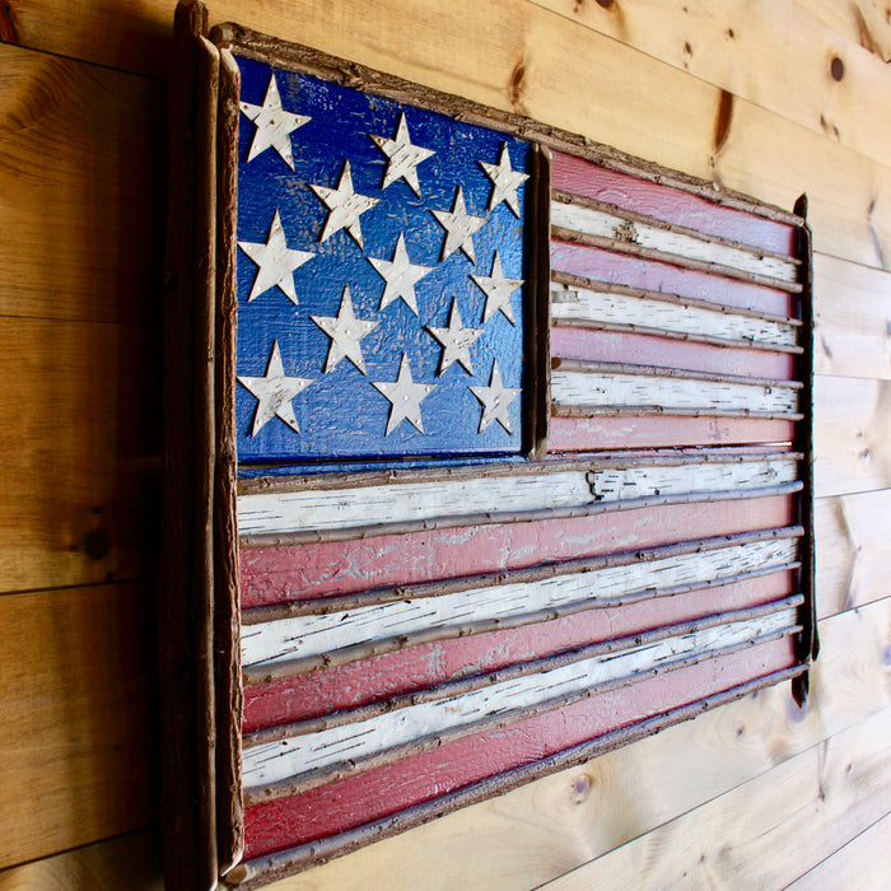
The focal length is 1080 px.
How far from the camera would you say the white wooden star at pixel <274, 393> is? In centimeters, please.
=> Estimated at 73.4 centimeters.
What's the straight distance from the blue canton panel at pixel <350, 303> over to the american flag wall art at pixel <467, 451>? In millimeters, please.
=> About 149 millimeters apart.
